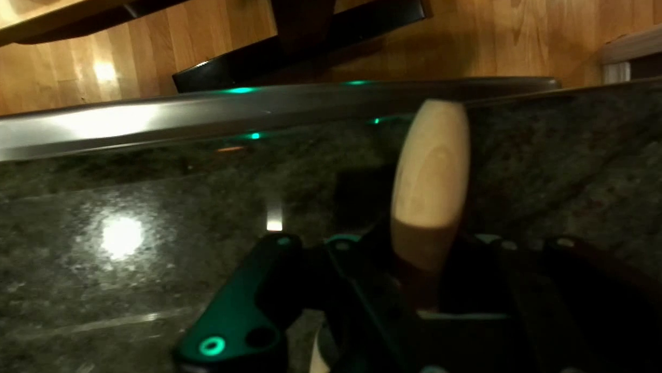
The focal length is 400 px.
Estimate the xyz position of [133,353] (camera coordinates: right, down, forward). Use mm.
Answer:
(-95, 81, 192)

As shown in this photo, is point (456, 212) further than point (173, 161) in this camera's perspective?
No

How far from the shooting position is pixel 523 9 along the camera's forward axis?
1117 mm

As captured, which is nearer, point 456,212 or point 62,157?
point 456,212

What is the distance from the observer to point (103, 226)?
0.602 ft

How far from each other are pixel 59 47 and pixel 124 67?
168 millimetres

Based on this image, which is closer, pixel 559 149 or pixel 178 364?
pixel 178 364

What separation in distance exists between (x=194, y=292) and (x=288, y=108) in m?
0.108

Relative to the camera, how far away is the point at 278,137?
0.187 m

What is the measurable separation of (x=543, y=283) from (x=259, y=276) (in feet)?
0.251

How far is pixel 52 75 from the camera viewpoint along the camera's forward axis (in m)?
1.052

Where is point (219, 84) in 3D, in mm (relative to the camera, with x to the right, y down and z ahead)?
(-270, -246, 957)

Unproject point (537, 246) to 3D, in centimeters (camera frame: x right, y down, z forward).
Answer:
(10.4, 3.0, 19.9)

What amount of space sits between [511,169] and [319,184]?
0.310 ft

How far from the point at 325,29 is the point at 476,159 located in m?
0.655

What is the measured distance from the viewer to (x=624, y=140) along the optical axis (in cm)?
19.5

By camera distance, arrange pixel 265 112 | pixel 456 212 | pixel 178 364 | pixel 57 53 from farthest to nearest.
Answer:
pixel 57 53
pixel 265 112
pixel 456 212
pixel 178 364

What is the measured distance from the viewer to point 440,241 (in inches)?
5.18

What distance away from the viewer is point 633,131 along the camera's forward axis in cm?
19.5

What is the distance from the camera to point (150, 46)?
105.8 centimetres

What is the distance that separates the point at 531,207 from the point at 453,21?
1054 millimetres

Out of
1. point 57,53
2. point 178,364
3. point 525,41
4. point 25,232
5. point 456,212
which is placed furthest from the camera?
point 525,41

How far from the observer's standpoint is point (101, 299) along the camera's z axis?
18.7 centimetres
